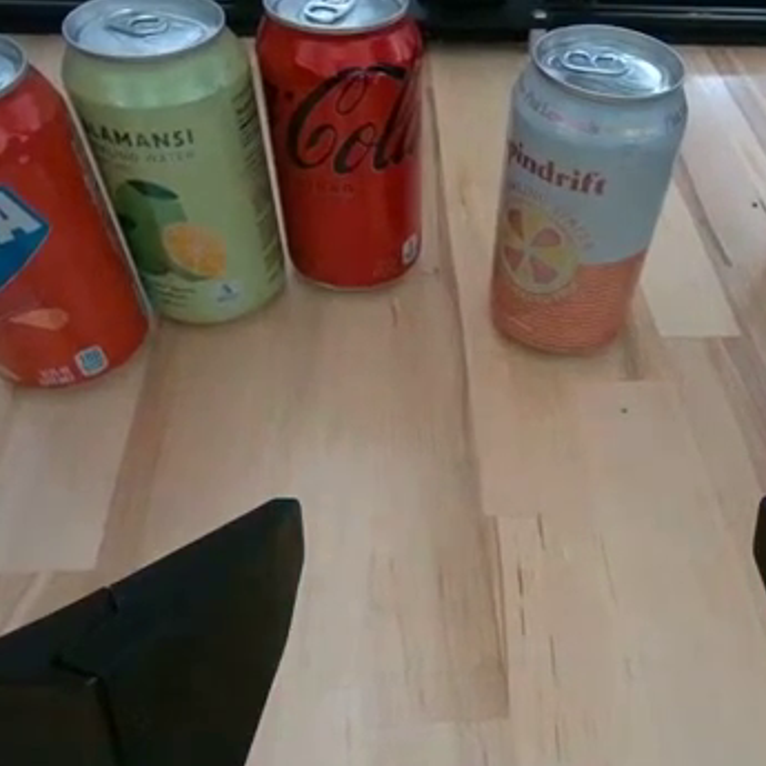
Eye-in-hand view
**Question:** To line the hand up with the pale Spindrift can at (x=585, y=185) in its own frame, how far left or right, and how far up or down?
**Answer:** 1.2 inches to the right, 1.5 inches up

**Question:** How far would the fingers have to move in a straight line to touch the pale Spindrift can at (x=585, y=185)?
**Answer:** about 7.1 inches

